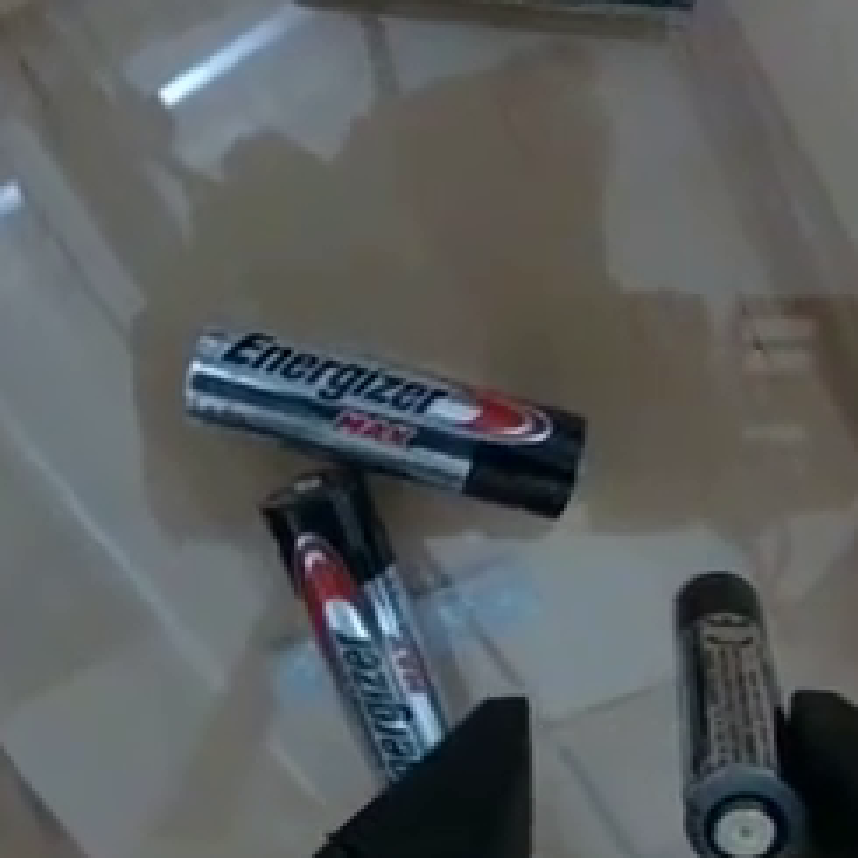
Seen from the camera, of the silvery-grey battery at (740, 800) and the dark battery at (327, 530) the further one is the dark battery.
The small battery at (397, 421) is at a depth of 14 cm.
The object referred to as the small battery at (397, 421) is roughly 5 cm long.
